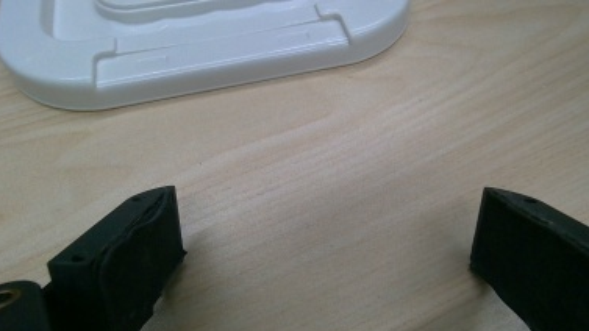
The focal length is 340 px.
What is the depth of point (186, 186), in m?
0.11
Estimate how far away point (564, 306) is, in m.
0.06
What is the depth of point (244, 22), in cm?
13.8
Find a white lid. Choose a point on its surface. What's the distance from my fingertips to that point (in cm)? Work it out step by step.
Where the fingertips would meet: at (325, 210), depth ≈ 11.4 cm
White lid: at (96, 53), depth ≈ 12.4 cm
Ahead = object depth - fingertip depth = 12.4 - 11.4 = 1.0 cm
Right of the fingertips ≈ -8.3 cm
Down from the fingertips ≈ -5.7 cm
Straight-line distance = sqrt(ahead^2 + right^2 + down^2) = sqrt(1.0^2 + (-8.3)^2 + (-5.7)^2) = 10.1 cm
